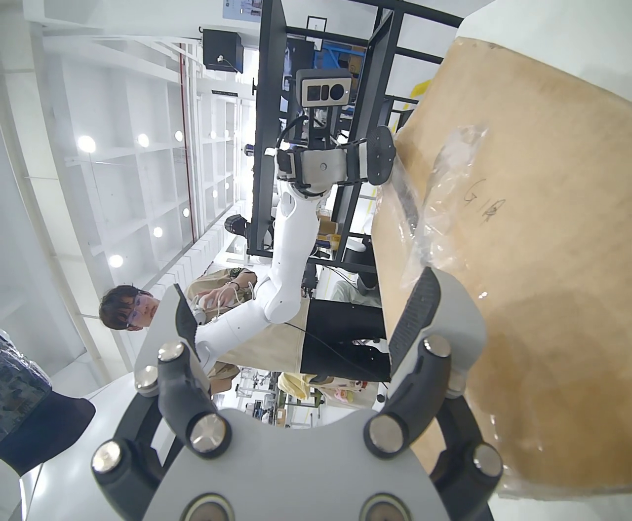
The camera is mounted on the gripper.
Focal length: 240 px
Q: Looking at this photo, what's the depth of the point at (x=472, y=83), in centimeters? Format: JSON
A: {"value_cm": 17.1}
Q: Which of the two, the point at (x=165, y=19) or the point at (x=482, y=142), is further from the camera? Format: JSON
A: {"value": "point at (x=165, y=19)"}
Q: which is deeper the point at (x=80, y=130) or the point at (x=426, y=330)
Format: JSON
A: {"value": "point at (x=80, y=130)"}
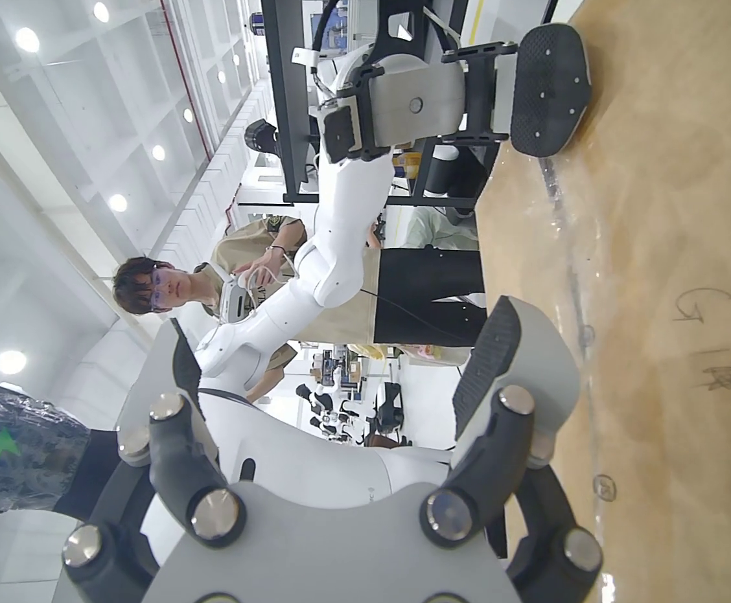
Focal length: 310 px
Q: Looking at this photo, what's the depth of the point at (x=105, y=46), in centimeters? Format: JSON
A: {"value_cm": 315.7}
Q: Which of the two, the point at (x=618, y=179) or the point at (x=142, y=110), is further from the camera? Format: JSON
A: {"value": "point at (x=142, y=110)"}
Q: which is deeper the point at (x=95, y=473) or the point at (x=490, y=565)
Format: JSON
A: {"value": "point at (x=95, y=473)"}
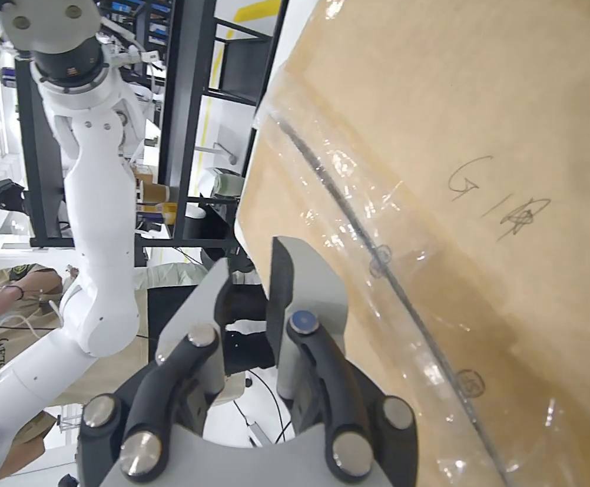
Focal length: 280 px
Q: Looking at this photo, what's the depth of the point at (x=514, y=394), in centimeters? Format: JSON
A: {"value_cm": 10.9}
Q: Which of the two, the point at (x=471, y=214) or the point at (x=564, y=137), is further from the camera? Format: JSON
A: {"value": "point at (x=471, y=214)"}
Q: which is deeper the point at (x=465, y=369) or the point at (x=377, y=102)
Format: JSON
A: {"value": "point at (x=377, y=102)"}
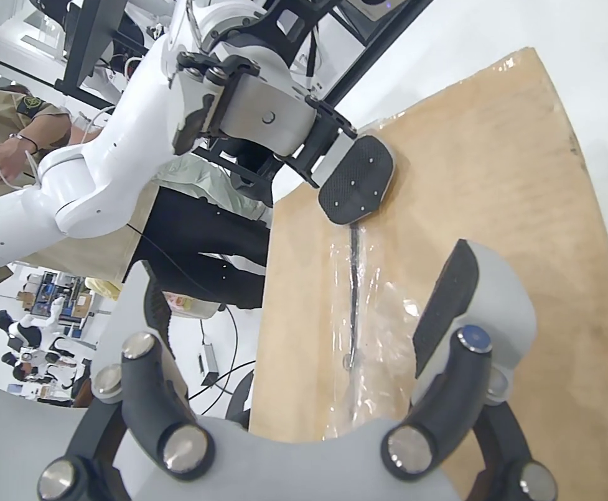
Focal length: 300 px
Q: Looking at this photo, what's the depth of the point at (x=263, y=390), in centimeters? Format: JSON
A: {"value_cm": 25.0}
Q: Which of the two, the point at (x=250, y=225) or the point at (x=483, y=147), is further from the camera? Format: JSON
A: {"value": "point at (x=250, y=225)"}
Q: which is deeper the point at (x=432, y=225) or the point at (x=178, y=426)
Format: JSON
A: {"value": "point at (x=432, y=225)"}
